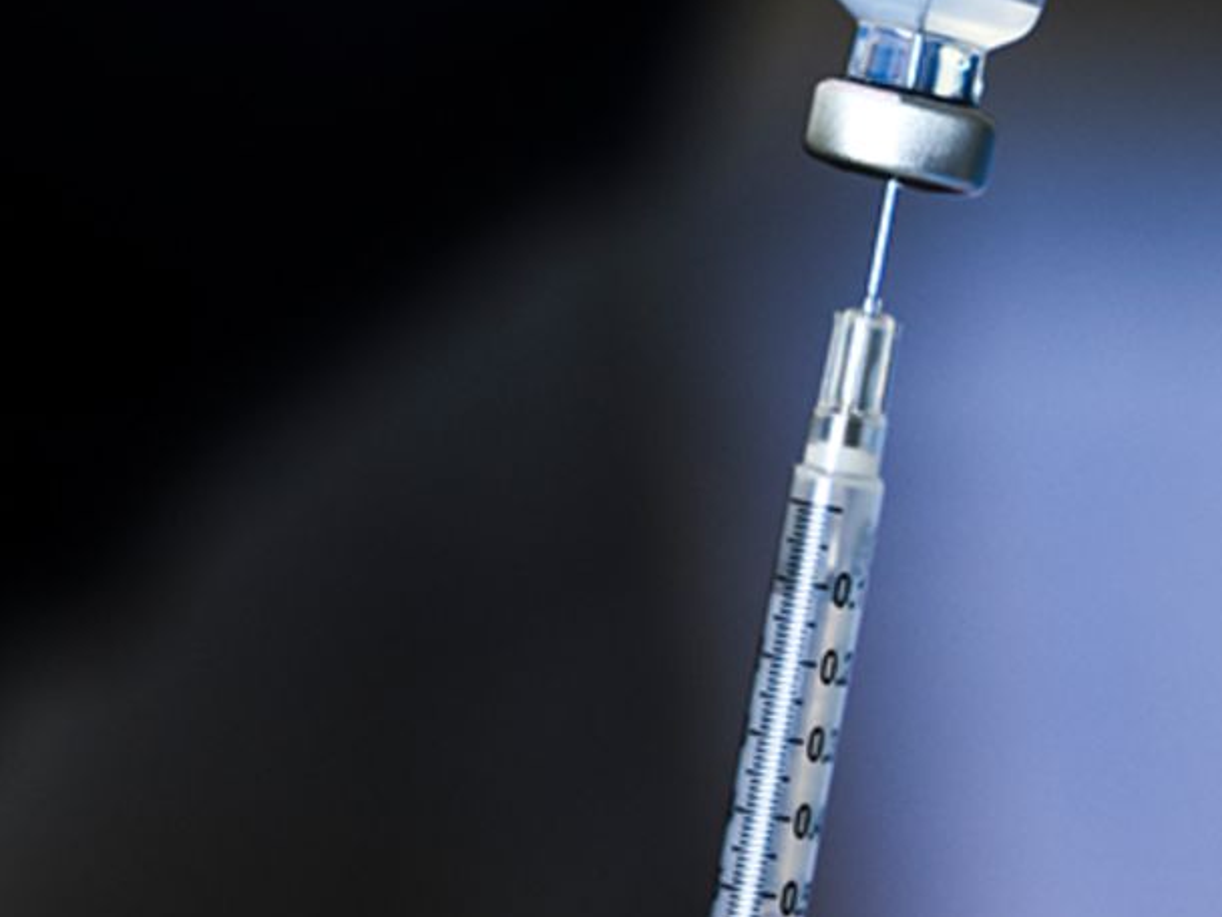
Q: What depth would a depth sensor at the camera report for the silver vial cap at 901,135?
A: 25.7 cm
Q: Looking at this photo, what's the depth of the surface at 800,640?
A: 27.6 cm
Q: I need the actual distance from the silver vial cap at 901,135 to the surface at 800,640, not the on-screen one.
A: 4.4 cm
